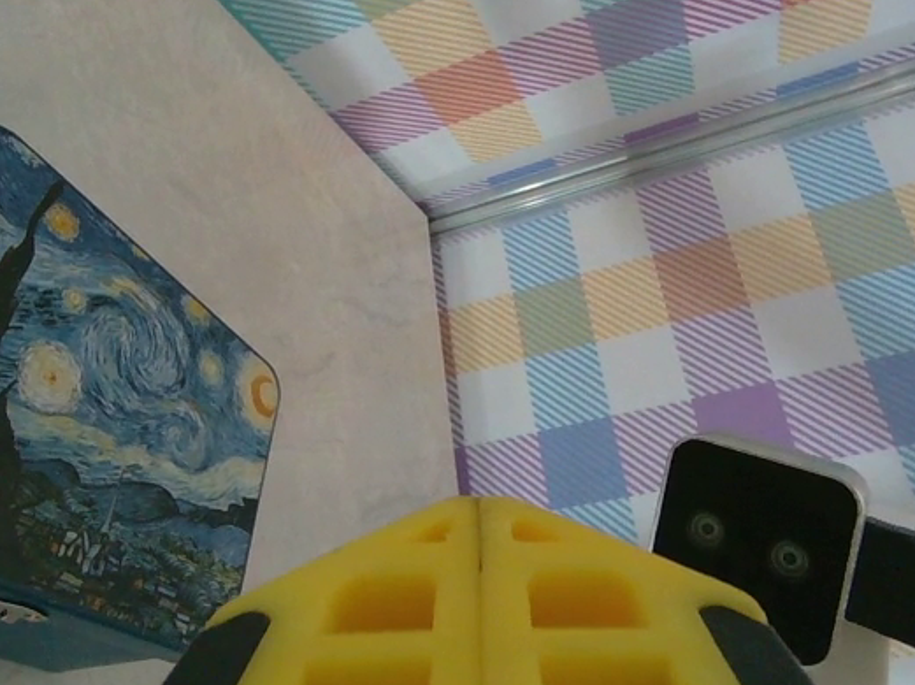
How far is the night-sky tin seen at (64, 378) from my fingertips (centimetres)? Spell it out.
nineteen centimetres
